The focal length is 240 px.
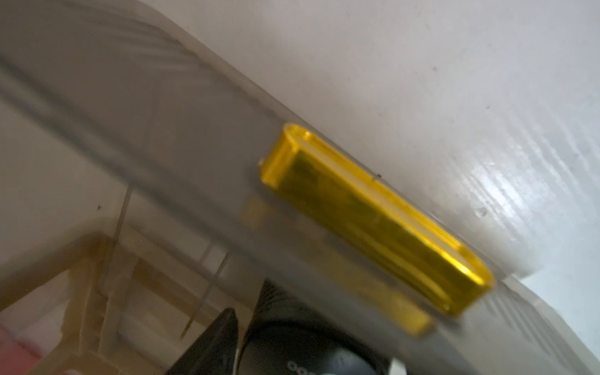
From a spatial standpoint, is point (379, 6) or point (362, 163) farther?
point (362, 163)

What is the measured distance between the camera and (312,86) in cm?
9.1

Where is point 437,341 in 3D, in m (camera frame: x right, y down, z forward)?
(0.037, 0.039, 0.062)

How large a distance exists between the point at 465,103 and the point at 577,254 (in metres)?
0.07

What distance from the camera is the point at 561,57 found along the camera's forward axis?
0.07m

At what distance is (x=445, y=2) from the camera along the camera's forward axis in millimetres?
72

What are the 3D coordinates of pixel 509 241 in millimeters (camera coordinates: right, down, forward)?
(87, 21, 93)

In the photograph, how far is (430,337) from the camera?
0.204 ft

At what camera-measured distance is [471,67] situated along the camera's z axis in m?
0.07

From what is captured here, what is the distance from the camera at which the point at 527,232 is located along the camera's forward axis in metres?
0.09

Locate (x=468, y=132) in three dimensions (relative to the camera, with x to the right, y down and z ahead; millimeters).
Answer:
(62, -19, 82)

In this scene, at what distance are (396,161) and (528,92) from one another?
0.05 metres

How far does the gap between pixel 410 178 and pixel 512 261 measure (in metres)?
0.06

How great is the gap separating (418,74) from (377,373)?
0.10 metres

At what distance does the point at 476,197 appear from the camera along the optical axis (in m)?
0.09

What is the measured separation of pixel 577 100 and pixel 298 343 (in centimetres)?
11.8

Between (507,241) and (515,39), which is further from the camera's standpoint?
(507,241)

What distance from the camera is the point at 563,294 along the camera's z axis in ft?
0.31

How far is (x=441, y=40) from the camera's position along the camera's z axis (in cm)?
7.5
